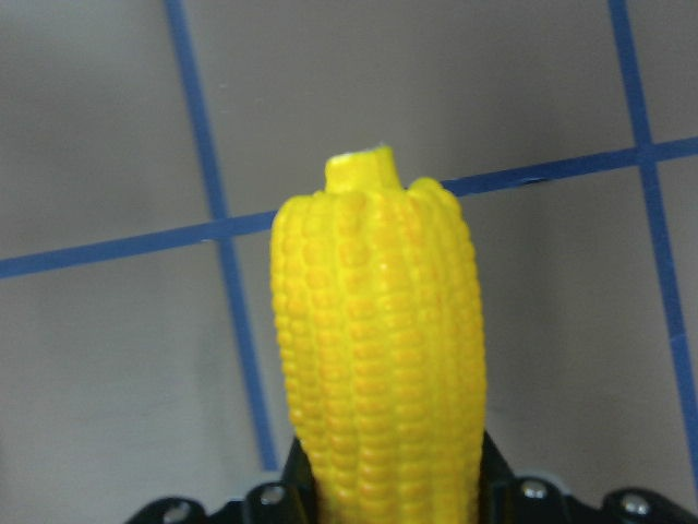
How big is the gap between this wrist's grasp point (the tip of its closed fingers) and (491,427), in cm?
13.1

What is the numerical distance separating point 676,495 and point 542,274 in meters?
0.144

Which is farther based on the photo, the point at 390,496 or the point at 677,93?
the point at 677,93

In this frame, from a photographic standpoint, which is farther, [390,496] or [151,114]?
[151,114]

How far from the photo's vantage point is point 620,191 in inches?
10.49

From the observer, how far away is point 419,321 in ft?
0.404

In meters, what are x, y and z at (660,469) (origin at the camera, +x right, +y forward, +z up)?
(0.170, 0.275, -0.113)

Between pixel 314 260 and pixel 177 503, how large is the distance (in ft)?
0.203

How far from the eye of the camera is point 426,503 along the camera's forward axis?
12.4 centimetres

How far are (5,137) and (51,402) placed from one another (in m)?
0.141

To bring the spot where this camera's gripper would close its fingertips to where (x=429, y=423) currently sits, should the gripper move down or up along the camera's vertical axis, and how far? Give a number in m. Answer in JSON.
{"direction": "up", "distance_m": 0.019}

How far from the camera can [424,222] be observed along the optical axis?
0.128 metres

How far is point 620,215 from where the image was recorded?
267 mm

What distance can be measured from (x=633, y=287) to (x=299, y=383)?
0.706ft

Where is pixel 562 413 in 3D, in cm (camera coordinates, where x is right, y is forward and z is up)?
(11.4, 27.2, -8.0)

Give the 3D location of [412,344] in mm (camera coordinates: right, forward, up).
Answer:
(15, 122, -19)

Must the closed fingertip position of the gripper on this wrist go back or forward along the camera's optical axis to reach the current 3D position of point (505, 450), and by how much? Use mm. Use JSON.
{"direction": "forward", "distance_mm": 111}

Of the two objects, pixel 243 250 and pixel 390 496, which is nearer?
pixel 390 496

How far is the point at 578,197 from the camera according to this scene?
0.874 feet

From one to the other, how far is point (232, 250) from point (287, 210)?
0.137 meters

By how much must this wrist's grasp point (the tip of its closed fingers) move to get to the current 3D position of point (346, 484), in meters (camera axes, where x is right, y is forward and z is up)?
(-0.013, -0.035, 0.003)

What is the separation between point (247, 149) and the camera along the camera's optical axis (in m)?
0.263

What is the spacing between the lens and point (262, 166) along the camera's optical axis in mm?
263

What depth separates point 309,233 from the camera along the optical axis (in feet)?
0.422

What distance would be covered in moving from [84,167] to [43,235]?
4.2 centimetres
